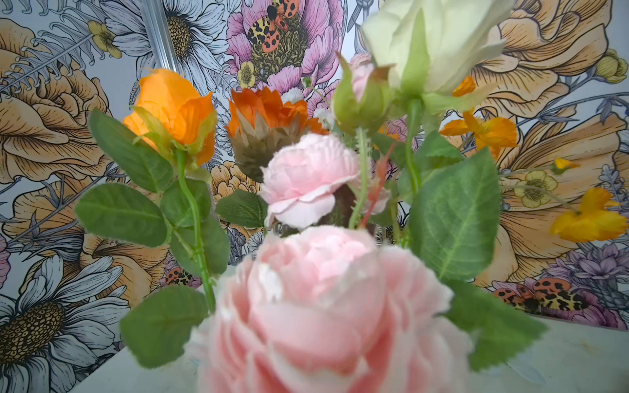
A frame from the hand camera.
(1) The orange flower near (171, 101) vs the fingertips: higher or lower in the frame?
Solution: higher
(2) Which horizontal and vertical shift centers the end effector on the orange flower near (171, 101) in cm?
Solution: 9.9 centimeters to the left, then 8.0 centimeters up
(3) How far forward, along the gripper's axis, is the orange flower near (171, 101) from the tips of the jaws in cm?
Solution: 10.7 centimeters
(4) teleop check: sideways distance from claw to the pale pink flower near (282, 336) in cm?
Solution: 0.8 centimeters to the left
